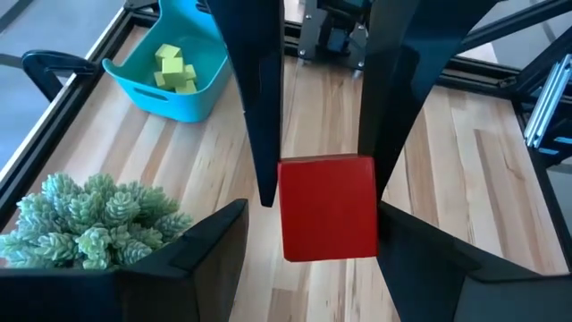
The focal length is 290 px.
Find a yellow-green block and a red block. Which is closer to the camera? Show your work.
Yellow-green block: pixel (173, 65), depth ~ 44.2 cm
Red block: pixel (326, 183), depth ~ 8.9 cm
Compare the depths: 8.9 < 44.2
Closer to the camera: red block
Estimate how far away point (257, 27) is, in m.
0.076
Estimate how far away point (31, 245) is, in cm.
20.9
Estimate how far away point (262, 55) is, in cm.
8.0
